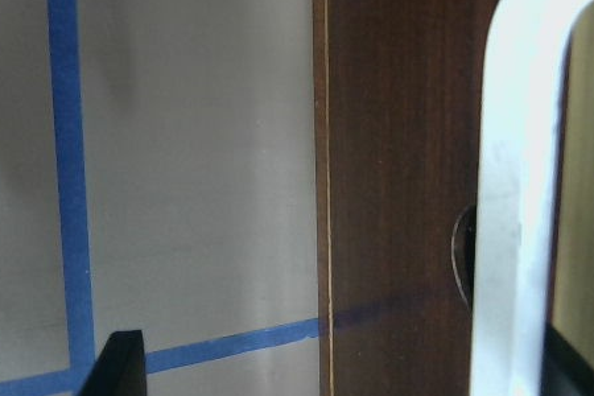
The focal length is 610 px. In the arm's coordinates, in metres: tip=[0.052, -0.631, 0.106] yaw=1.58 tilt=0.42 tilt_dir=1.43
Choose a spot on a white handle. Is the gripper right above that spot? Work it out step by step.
White handle: at (537, 12)
Spot straight below the gripper: (205, 216)
Offset right in the picture ≈ 0.018 m
Offset up in the picture ≈ 0.084 m
Picture right, in the arm's axes = (cos(yaw), sin(yaw)) = (cos(1.58), sin(1.58)) = (-0.009, 1.000)
Picture up, in the arm's axes = (-sin(yaw), cos(yaw)) = (-1.000, -0.009)
Move = offset right × picture right + offset up × picture up = 0.018 × (-0.009, 1.000) + 0.084 × (-1.000, -0.009) = (-0.084, 0.017) m
Target = tip + move = (0.052, -0.631) + (-0.084, 0.017) = (-0.032, -0.614) m
Distance to move = √((-0.084)² + 0.017²) = 0.086 m
Lined up (within 0.02 m)? 0.086 ≥ 0.02, so no
